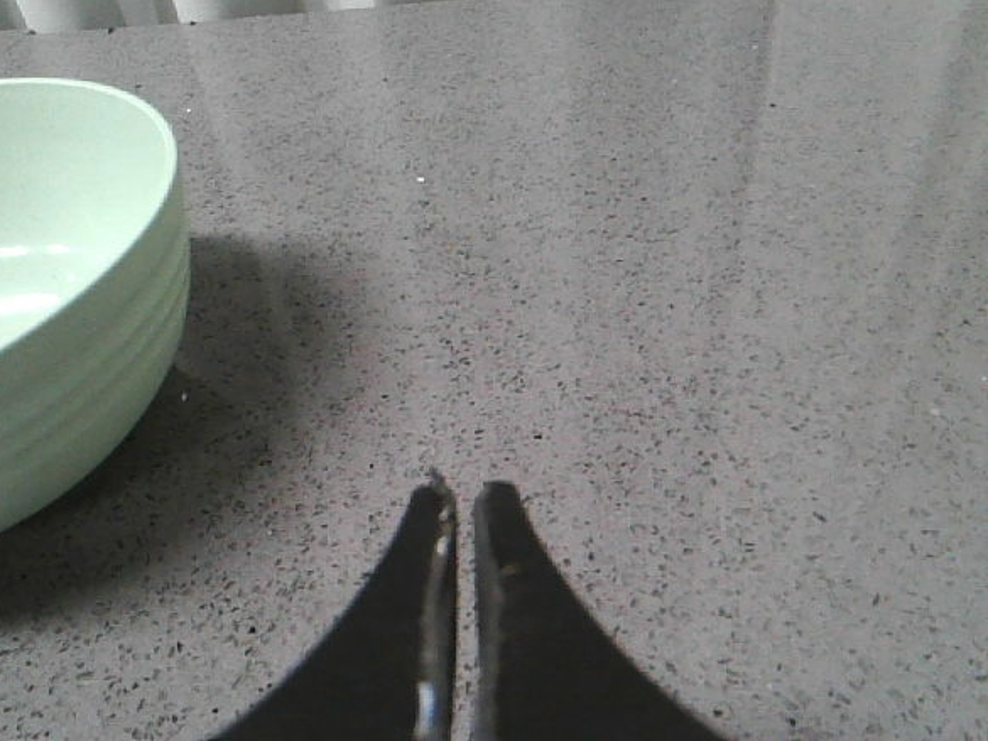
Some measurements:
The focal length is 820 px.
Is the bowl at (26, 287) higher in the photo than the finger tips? yes
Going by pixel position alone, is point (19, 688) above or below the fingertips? below
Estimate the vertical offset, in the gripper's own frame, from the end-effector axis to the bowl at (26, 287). 3.8 cm down
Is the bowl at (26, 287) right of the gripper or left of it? left
